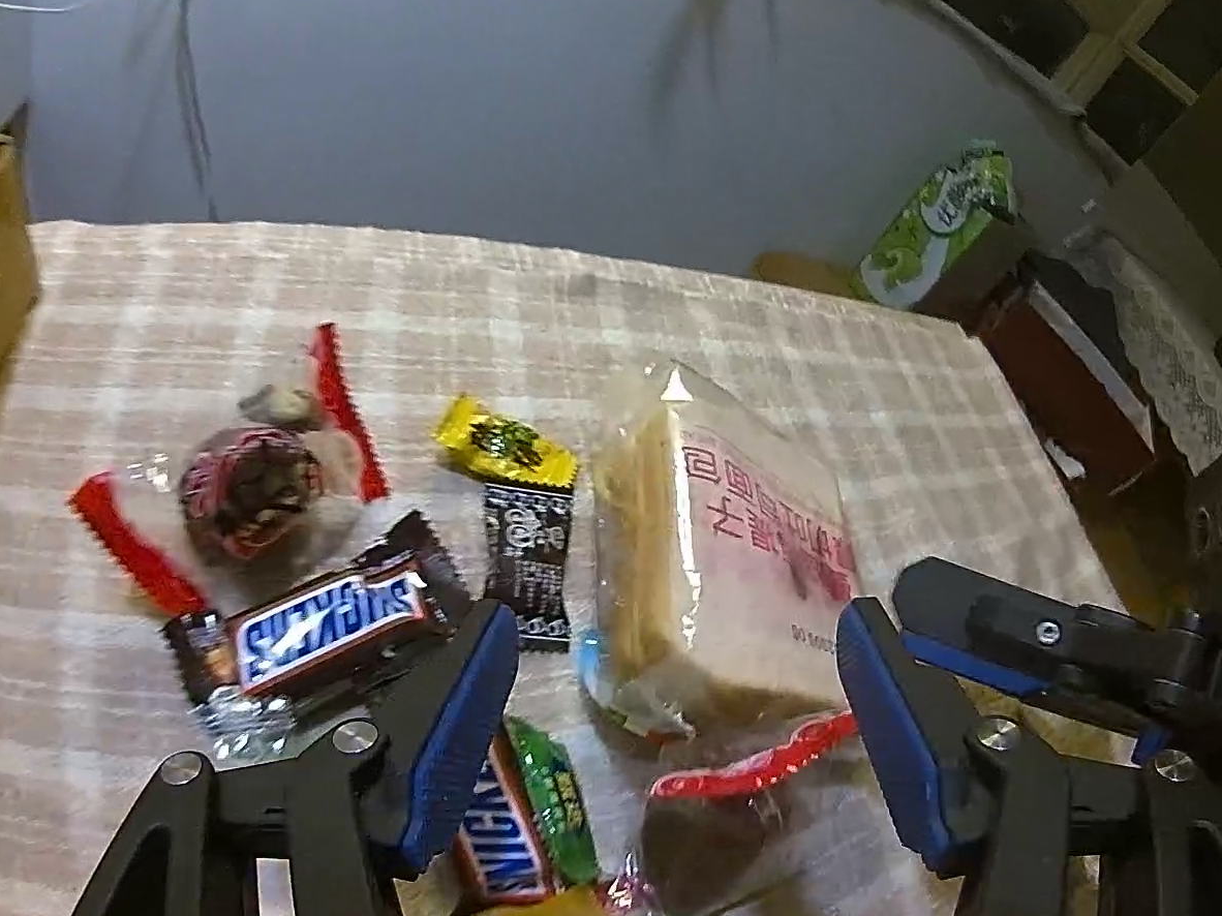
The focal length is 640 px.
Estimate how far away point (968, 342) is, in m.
0.42
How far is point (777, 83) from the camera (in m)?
0.64
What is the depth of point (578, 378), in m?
0.24
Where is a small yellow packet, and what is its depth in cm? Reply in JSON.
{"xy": [488, 446], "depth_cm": 19.5}
